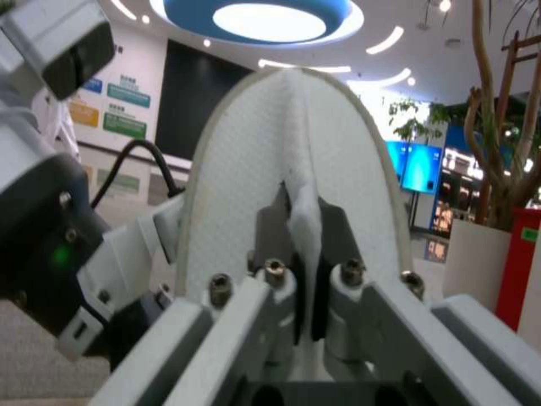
The spot at x=59, y=21 is how far from the camera? 14.1 cm.
Need depth of the spot at x=16, y=174 from the camera. 12.6 cm.
depth from camera for the spot at x=43, y=268 13.1 cm.
Determine whether the spot at x=54, y=211 is located at a distance greater than 30 cm from the camera. No.
Tell me how far into the scene the spot at x=20, y=134 sits, measured from the camera. 13.5 cm.
Could you tell me how far apart the spot at x=10, y=274 and the spot at x=54, y=211 really are? 2.7 cm.
